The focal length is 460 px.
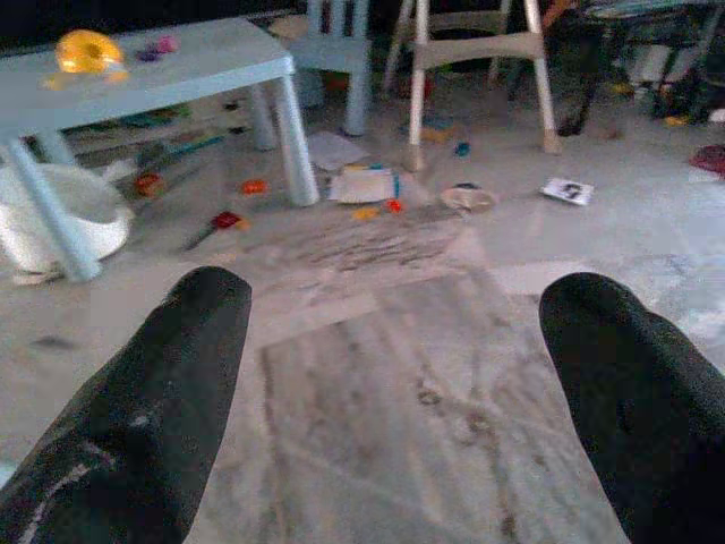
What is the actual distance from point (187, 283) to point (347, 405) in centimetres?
84.9

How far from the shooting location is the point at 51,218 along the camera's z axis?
106.9 cm

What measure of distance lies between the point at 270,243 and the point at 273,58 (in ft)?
1.540

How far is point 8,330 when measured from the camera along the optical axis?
1.071 metres

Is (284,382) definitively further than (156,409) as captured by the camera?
Yes

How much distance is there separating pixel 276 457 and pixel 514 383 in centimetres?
48.1

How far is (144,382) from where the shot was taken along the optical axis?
62 millimetres

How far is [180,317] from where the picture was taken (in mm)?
76

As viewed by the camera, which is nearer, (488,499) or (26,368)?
(488,499)

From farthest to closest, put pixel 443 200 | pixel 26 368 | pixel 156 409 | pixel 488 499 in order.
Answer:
pixel 443 200, pixel 26 368, pixel 488 499, pixel 156 409

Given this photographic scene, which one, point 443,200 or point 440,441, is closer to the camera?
point 440,441

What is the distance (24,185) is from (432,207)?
3.317 feet

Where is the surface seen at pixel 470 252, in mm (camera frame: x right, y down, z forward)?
(268, -53, 1208)

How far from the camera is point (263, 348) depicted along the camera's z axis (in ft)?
3.286

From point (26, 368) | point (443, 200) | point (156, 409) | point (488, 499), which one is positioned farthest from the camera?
point (443, 200)

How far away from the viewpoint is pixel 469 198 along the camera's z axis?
4.478 ft

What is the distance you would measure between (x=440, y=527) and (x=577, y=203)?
100.4 centimetres

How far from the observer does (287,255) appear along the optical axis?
48.06 inches

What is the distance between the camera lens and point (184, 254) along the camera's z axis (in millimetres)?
1241

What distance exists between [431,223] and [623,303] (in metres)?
1.237

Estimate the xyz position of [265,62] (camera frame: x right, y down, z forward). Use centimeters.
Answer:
(-25.1, -51.2, 111.8)

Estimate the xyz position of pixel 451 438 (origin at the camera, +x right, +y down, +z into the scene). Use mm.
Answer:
(153, 304, 845)

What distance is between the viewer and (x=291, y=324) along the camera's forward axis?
41.30 inches
